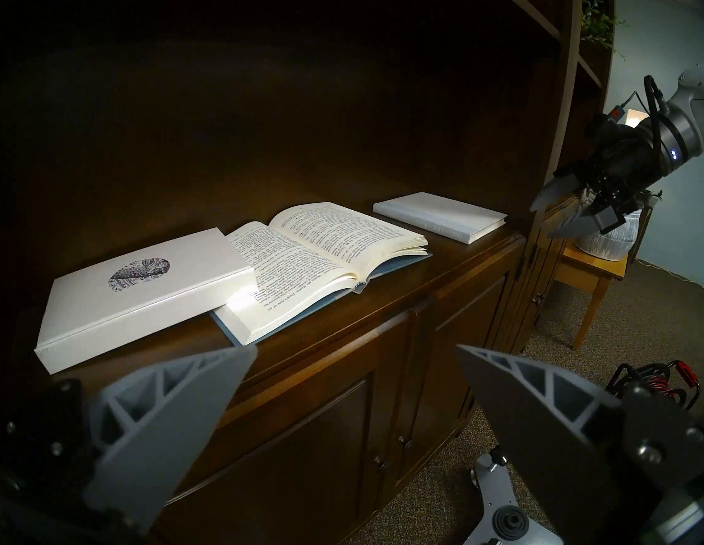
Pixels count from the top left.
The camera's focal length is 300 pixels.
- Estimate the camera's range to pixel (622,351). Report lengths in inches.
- 54 in
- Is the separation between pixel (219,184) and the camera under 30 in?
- yes
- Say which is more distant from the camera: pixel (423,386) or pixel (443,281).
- pixel (423,386)
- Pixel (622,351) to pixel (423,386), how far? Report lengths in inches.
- 61 in
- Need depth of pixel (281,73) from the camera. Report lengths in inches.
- 18 in
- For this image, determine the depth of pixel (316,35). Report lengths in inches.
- 18 in
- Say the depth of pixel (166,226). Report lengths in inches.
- 17 in
